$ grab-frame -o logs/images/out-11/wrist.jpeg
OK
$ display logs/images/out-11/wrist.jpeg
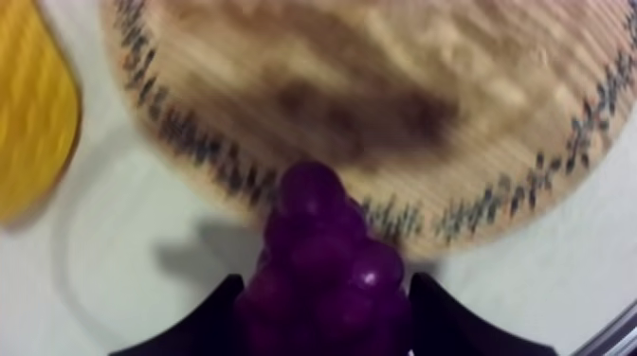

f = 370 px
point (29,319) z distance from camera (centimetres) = 34.2
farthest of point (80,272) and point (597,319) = point (80,272)
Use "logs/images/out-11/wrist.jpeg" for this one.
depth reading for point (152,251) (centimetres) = 25.8
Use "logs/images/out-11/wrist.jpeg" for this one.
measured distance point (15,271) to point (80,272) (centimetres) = 13.7
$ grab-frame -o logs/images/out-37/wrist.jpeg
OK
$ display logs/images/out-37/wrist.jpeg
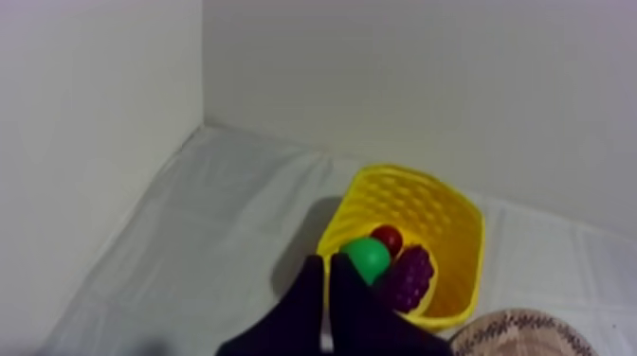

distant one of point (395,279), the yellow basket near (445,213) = yellow basket near (445,213)
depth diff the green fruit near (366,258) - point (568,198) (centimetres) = -16.2
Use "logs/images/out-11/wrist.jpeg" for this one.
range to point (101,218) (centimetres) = 25.7
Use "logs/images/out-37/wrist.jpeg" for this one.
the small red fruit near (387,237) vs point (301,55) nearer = small red fruit near (387,237)
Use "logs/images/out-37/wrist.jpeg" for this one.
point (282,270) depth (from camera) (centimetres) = 49.5
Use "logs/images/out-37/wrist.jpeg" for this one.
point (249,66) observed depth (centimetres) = 64.4
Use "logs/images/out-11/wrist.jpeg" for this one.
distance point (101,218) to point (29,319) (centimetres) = 26.6
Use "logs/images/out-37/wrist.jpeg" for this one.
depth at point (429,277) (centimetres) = 44.6
